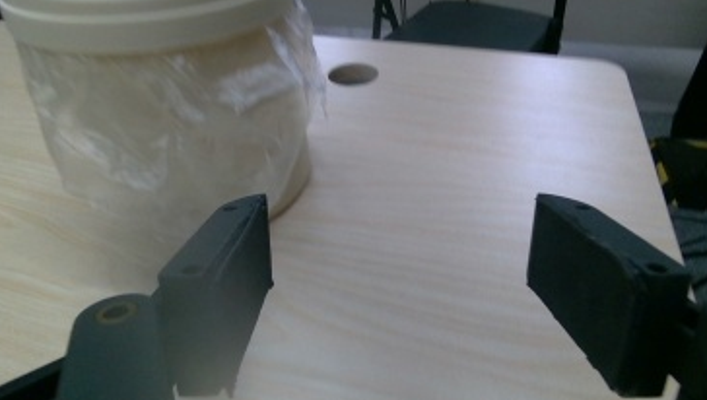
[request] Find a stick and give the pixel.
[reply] I don't see the stick anywhere in the frame.
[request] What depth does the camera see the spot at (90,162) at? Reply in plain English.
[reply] The distance from the camera to the spot at (90,162) is 203mm.
